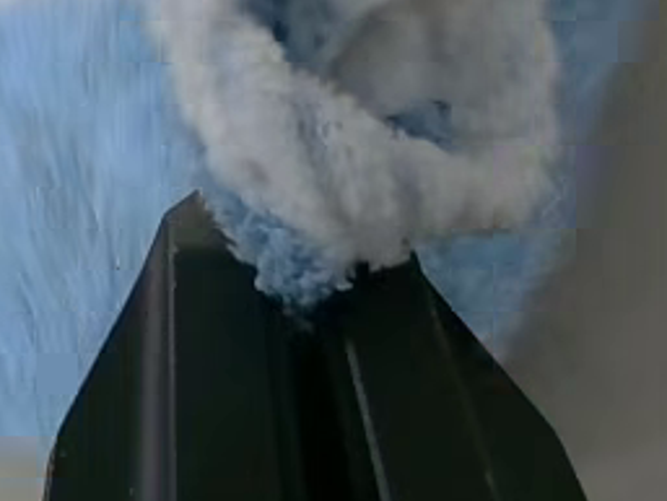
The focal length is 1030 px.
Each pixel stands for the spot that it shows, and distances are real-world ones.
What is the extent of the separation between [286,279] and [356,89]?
0.02 meters

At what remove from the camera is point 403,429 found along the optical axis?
0.217ft

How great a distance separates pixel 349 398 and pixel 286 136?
0.02 m

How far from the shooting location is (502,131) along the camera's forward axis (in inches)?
3.05

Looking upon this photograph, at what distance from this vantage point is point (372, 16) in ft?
0.26

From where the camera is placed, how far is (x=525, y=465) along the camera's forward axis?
6.9cm

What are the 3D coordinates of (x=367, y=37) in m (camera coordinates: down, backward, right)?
(-0.016, -0.079, 0.003)

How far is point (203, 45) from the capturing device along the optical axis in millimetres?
71

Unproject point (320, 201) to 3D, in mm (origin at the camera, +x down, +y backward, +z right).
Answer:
(-3, -69, -1)

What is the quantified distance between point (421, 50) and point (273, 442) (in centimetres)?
3.2

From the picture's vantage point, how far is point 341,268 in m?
0.07

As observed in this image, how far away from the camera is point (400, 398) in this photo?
0.07 metres

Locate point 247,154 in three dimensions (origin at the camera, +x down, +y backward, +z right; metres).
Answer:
(-0.006, -0.069, -0.006)

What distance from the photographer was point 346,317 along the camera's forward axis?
0.227 feet

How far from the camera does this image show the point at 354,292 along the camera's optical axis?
70 millimetres
